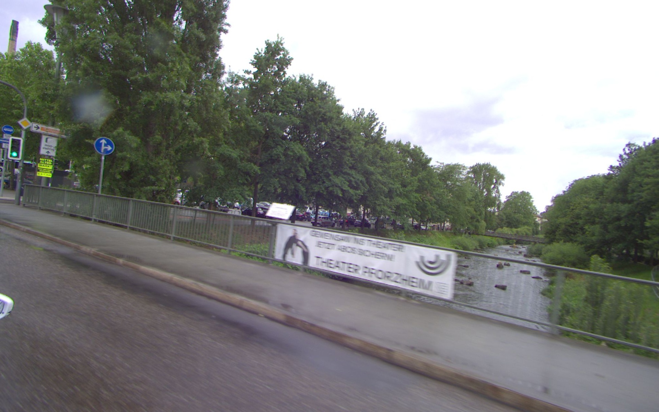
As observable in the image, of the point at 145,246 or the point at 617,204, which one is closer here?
the point at 145,246

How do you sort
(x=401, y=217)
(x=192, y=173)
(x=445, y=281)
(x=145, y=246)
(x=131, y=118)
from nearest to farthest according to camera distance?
(x=445, y=281), (x=145, y=246), (x=131, y=118), (x=192, y=173), (x=401, y=217)

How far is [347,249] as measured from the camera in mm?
6873

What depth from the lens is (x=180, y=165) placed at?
21.8 meters

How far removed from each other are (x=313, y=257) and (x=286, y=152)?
24.0 metres

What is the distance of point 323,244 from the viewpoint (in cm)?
717

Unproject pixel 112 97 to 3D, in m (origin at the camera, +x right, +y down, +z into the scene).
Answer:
(-10.06, -5.21, 15.62)

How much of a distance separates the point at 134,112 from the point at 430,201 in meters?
49.4

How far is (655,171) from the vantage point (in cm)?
2769

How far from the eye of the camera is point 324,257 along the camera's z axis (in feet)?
23.6

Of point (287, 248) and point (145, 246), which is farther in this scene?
point (145, 246)

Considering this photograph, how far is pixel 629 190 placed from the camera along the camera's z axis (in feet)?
108

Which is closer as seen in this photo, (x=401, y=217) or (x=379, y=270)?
(x=379, y=270)

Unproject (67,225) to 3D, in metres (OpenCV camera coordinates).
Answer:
(-8.52, 0.31, 10.96)

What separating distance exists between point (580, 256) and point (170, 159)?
57.0 metres

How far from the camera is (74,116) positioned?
16.5m

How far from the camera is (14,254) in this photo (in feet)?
21.7

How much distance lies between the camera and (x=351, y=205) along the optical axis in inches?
1658

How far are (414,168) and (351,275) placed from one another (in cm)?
5878

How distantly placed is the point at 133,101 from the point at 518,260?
17.9m

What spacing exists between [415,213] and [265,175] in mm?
34236

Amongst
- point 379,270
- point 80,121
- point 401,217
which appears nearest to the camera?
point 379,270

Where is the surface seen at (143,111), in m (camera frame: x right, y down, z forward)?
(-9.94, -5.31, 18.00)
